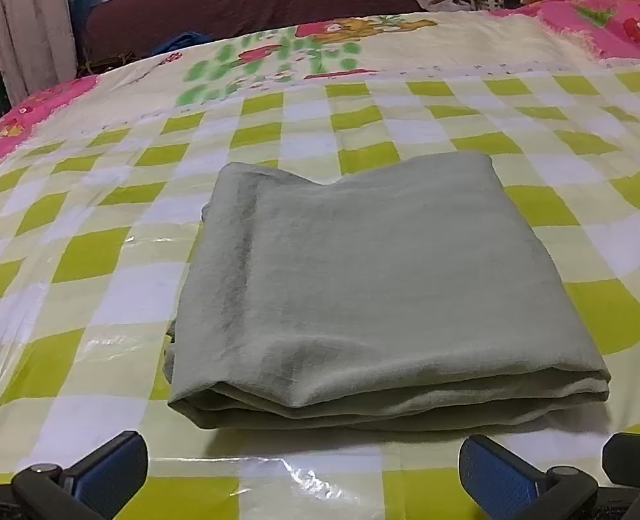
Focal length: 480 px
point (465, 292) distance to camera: 219 millimetres
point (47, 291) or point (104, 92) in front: point (47, 291)
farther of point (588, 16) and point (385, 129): point (588, 16)
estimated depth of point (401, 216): 282 millimetres
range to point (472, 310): 208 millimetres
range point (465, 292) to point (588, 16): 920 millimetres
